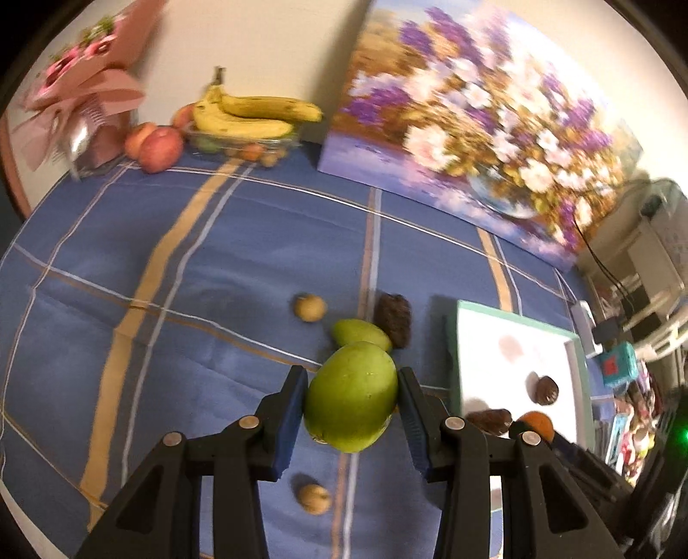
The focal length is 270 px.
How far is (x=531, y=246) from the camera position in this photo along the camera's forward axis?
0.43 metres

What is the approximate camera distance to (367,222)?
1.103 ft

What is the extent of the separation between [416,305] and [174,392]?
0.26m

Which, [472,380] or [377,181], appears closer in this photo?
[472,380]

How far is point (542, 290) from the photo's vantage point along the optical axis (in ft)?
1.29

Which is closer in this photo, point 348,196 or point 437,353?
point 437,353

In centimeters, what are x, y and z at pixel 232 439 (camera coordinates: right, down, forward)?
(-3.3, 4.0, 6.4)

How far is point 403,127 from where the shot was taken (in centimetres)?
31.5

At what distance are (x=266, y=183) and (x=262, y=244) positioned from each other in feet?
0.39

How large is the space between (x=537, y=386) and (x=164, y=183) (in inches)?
23.17

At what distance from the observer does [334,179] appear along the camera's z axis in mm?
371

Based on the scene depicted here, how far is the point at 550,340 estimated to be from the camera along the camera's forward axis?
0.33 meters

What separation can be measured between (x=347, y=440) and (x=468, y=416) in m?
0.19

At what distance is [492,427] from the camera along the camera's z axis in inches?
8.42

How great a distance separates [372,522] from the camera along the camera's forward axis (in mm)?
168

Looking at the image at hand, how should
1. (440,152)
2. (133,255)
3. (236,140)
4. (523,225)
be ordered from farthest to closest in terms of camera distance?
1. (523,225)
2. (440,152)
3. (236,140)
4. (133,255)

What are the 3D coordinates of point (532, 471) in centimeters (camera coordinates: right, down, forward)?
(5.0, 4.5, 4.7)

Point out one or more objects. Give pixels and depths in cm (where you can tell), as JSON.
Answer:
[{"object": "orange", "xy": [535, 423]}, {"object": "clear bowl", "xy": [244, 144]}, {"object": "dark brown fruit", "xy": [391, 320], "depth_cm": 24.7}, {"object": "white tray", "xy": [515, 340], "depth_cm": 30.9}, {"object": "green mango", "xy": [350, 395], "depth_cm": 9.4}, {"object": "blue checked cloth", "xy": [194, 301], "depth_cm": 22.3}]
